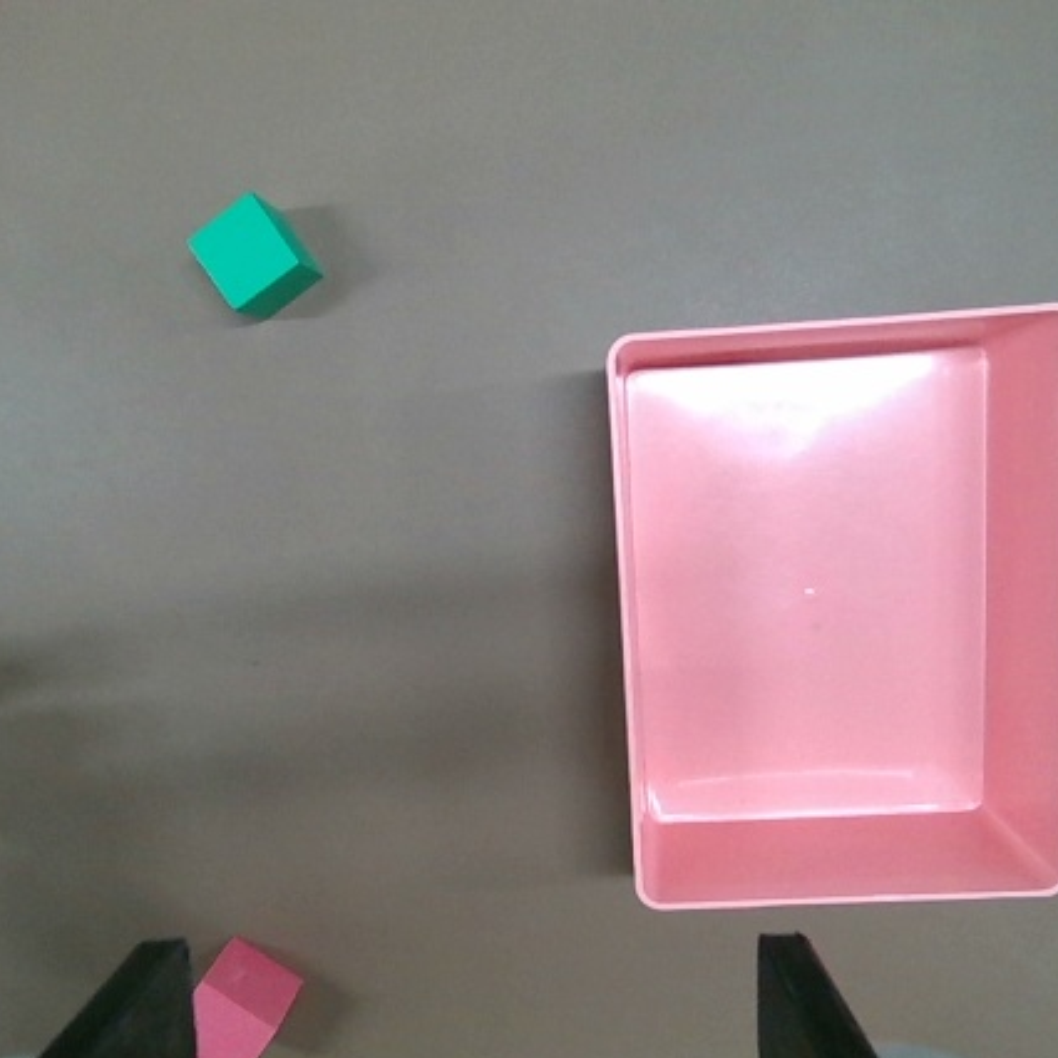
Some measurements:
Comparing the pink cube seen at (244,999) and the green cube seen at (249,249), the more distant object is the pink cube.
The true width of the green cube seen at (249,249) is 5 centimeters.
